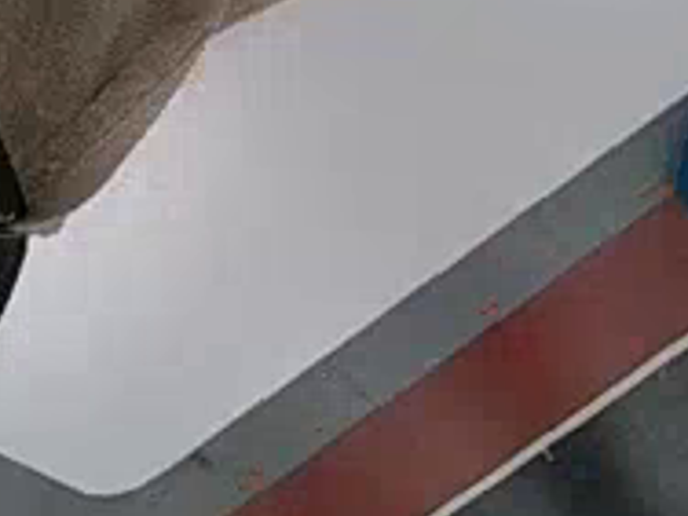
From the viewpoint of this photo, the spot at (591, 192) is 204.7 cm away.
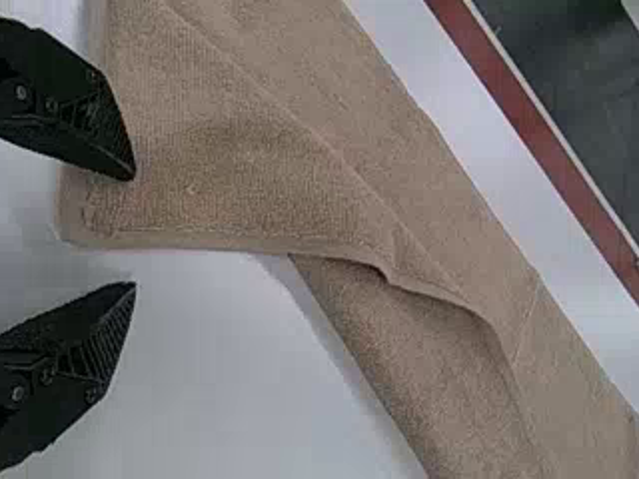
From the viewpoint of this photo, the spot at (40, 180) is 17.8 cm away.
